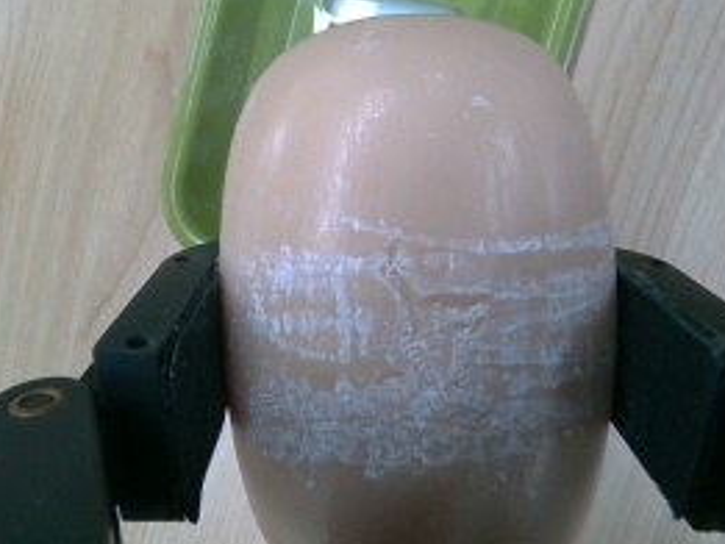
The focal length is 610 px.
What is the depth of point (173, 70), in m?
0.19
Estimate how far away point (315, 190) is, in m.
0.07
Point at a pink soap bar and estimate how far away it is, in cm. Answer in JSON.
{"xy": [415, 309], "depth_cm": 6.8}
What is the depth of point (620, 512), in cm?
18.7
